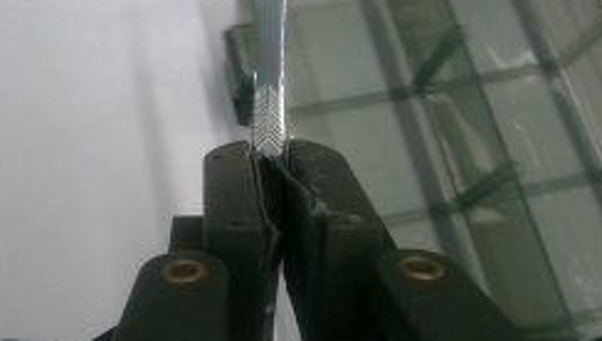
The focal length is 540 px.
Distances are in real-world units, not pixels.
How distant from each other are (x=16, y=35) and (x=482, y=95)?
17.3cm

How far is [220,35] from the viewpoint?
0.215m

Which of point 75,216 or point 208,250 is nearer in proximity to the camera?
point 208,250

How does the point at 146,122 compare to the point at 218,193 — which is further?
the point at 146,122

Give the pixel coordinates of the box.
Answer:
(497, 127)

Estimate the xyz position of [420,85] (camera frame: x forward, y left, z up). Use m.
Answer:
(0.216, -0.045, 0.032)

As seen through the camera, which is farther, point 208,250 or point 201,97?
point 201,97

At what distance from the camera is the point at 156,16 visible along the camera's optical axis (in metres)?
0.214

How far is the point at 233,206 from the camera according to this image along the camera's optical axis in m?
0.088

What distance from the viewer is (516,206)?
17.2 cm

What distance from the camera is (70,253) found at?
0.582 feet

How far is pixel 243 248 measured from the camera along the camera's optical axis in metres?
0.081

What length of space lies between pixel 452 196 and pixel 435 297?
14.0cm

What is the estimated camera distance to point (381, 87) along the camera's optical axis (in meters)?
0.218

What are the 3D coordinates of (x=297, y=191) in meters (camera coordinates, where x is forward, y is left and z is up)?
(0.096, 0.001, -0.004)

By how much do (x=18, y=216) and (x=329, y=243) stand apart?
143 millimetres

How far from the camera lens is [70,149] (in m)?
0.189

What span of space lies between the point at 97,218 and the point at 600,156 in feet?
0.625
